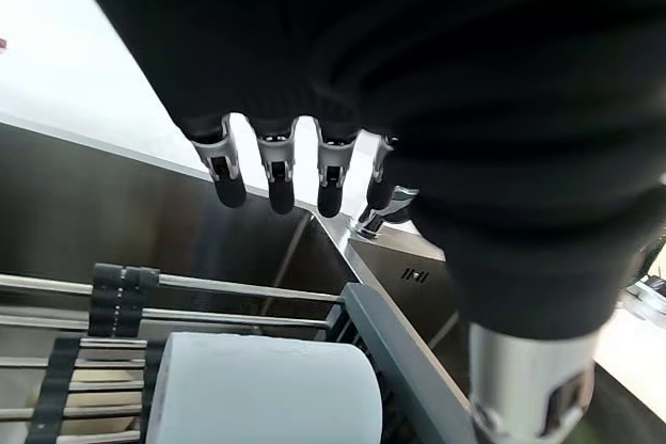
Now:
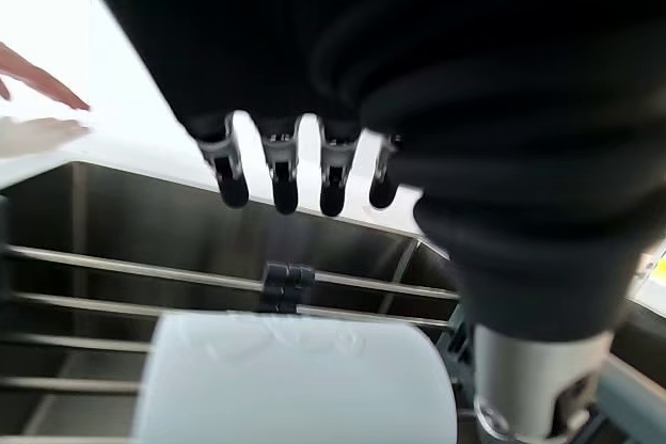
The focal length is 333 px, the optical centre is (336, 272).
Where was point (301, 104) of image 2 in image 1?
on the gripper
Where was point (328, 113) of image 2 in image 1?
on the gripper
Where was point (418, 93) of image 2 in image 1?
on the gripper
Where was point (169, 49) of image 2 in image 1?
on the gripper
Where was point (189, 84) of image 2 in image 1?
on the gripper
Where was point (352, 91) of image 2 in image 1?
on the gripper
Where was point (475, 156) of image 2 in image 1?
on the gripper
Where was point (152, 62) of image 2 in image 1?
on the gripper
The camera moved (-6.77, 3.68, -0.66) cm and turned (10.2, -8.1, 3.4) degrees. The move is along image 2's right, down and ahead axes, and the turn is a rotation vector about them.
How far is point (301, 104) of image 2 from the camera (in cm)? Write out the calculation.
In image 1: it moves with the camera, so can't triangulate
Estimated depth ≈ 8.0 cm
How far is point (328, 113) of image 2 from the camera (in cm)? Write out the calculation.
In image 1: it moves with the camera, so can't triangulate
Estimated depth ≈ 8.6 cm
